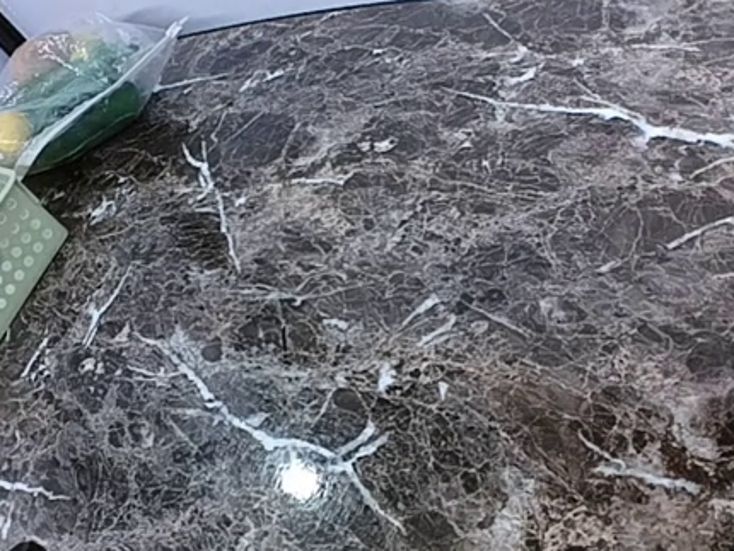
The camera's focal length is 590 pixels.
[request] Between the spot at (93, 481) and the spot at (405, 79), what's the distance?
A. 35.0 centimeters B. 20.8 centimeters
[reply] A.
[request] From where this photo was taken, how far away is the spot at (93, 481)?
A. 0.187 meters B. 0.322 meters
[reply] B.
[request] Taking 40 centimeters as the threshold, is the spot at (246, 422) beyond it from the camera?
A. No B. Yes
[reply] A.
